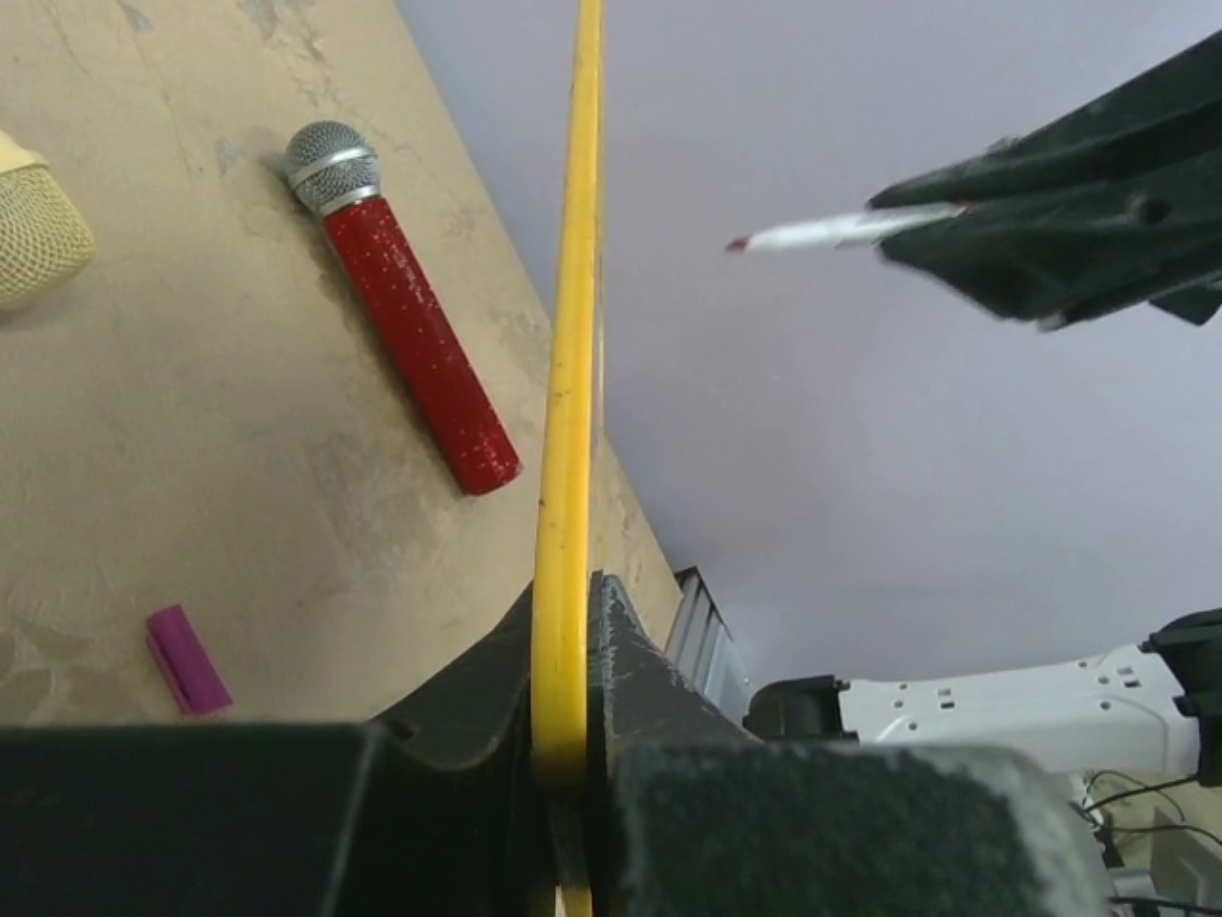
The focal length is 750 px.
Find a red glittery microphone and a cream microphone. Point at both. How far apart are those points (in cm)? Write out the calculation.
Red glittery microphone: pixel (329, 161), depth: about 40.2 cm
Cream microphone: pixel (48, 247), depth: about 23.4 cm
Gap across the image: about 9.8 cm
Depth gap = 40.2 - 23.4 = 16.8 cm
Straight-line distance = sqrt(gap across the image^2 + depth gap^2) = sqrt(9.8^2 + 16.8^2) = 19.4 cm
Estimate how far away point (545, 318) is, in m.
0.71
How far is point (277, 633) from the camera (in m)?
0.31
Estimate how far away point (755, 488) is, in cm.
76.8
